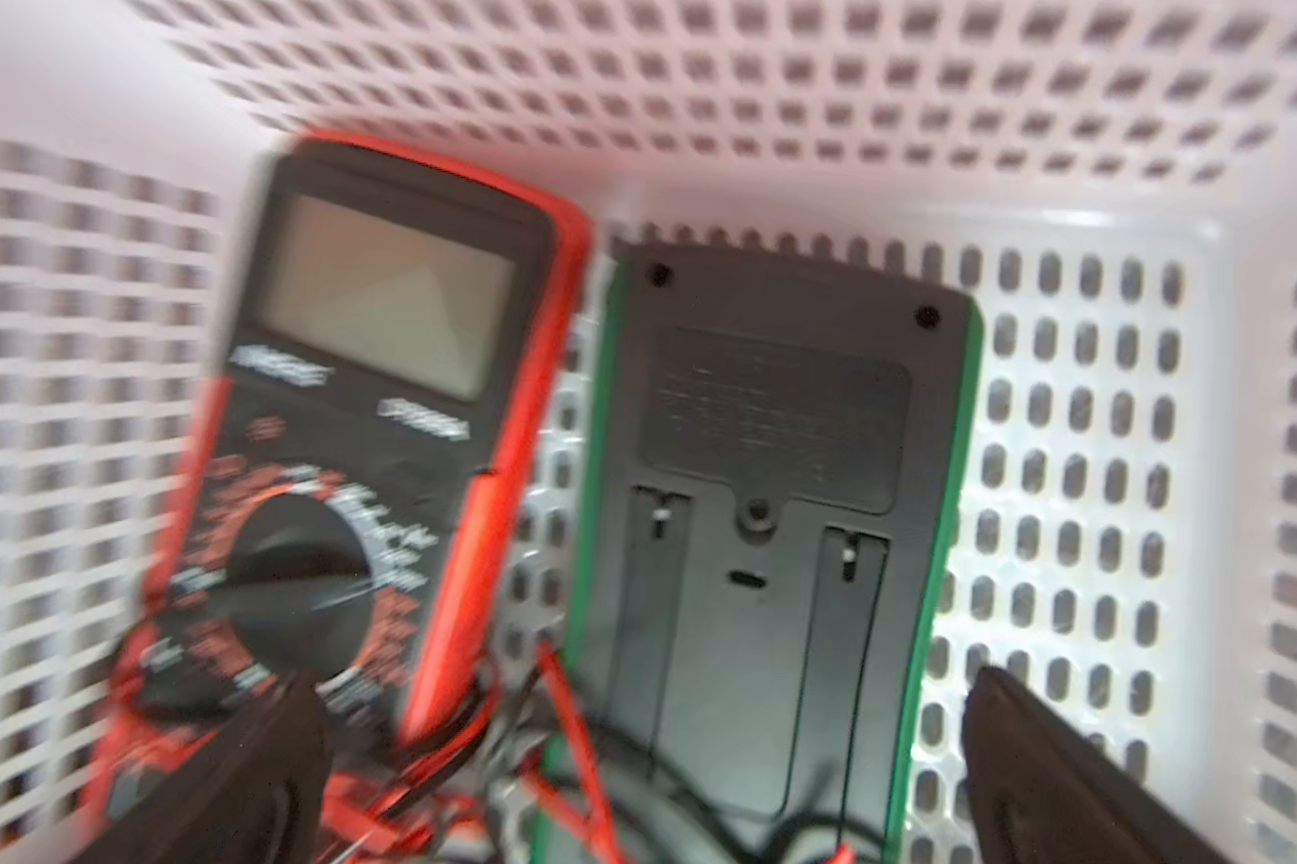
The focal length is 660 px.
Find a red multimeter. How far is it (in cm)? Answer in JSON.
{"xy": [362, 444], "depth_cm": 16.1}
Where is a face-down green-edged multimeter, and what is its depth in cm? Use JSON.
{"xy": [785, 395], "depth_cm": 14.9}
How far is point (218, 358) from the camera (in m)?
0.168
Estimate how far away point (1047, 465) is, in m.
0.169
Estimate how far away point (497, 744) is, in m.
0.154
